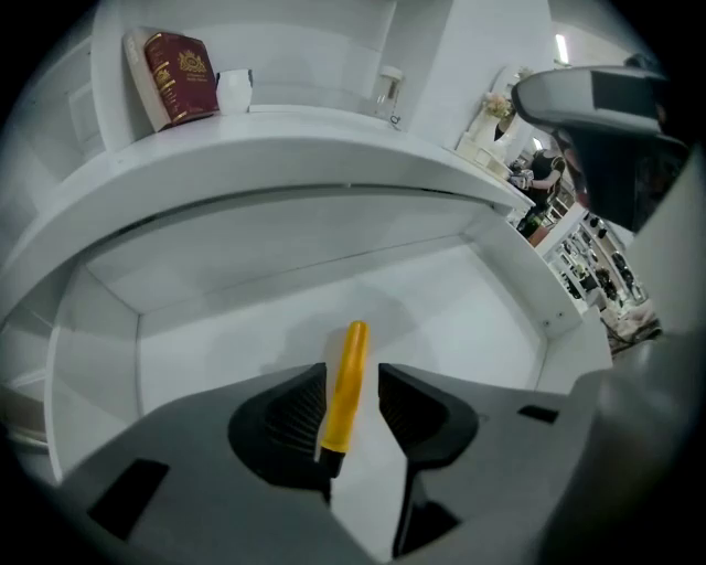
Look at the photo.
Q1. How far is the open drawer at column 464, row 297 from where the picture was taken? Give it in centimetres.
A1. 19.9cm

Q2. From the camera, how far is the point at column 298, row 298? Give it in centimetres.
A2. 15.0cm

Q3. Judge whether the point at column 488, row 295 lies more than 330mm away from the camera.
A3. No

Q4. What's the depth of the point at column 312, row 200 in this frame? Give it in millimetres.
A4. 114mm

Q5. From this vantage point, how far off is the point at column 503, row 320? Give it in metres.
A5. 0.190m

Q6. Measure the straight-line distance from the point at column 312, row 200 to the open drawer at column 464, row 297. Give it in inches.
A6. 8.5in

